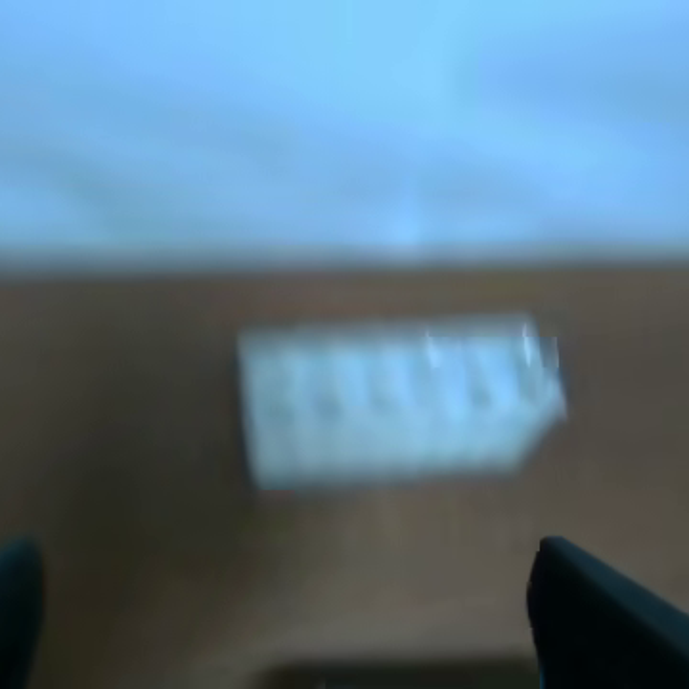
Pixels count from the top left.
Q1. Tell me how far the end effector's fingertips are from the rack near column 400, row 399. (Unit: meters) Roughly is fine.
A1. 0.28 meters

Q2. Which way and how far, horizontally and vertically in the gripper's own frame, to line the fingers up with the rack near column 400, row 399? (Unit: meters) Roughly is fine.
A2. right: 0.06 meters and down: 0.12 meters

